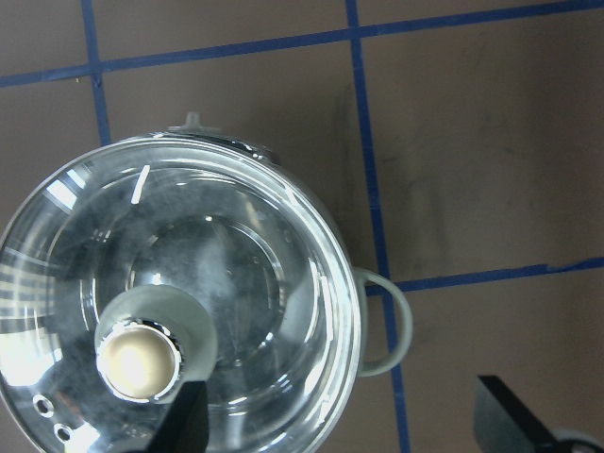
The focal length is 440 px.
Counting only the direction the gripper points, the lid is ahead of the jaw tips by 171 millimeters.
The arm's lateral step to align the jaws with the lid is 102 millimeters left.
